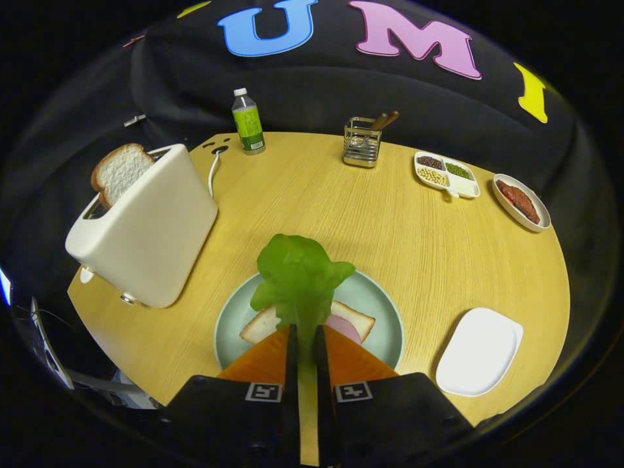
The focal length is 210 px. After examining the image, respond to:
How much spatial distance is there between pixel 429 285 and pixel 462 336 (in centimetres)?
9.5

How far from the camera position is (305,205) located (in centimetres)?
36.8

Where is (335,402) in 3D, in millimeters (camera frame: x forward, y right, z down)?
(54, 9, 70)

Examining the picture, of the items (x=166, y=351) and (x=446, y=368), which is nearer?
(x=446, y=368)

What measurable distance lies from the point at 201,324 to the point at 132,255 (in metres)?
0.128

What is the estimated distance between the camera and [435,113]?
44.4 centimetres

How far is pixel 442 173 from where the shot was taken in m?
0.401

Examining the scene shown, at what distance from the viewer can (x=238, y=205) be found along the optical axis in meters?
0.378

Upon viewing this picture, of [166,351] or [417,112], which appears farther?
[417,112]

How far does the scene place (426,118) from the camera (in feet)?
1.547

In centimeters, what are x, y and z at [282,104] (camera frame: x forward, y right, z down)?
(57.1, -9.4, -48.4)

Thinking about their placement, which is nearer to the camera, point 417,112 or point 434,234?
point 434,234

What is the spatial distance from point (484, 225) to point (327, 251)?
12.82 inches

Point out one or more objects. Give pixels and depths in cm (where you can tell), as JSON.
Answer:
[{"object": "pale green plate", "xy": [385, 325], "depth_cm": 20.5}, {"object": "cream toaster", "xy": [147, 227], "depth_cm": 18.9}, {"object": "bread", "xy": [261, 325], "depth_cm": 19.4}, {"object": "green lettuce leaf", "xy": [300, 276]}, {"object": "white tray", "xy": [479, 351]}]

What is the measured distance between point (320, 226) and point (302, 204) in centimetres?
6.9

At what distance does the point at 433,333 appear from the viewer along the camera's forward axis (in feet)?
0.653

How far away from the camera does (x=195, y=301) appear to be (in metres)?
0.241

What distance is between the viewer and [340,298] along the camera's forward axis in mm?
236
